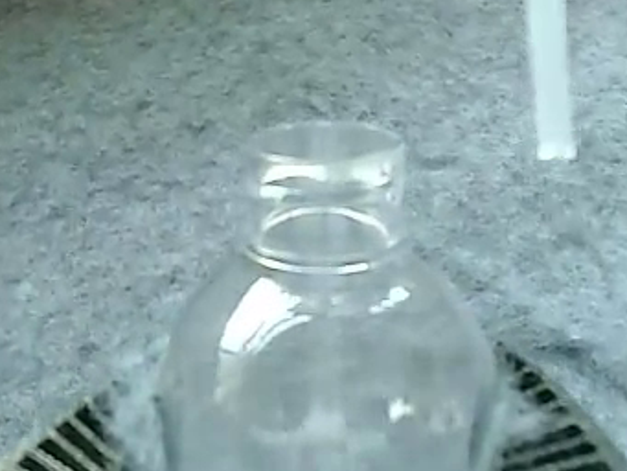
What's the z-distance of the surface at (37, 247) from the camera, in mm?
262 mm

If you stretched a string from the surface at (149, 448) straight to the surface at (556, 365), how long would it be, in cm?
15.1 cm

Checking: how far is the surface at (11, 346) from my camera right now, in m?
0.236 m

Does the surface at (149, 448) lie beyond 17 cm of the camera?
no

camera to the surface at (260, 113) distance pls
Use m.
0.311 m

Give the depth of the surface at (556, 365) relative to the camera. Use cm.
23.6 cm

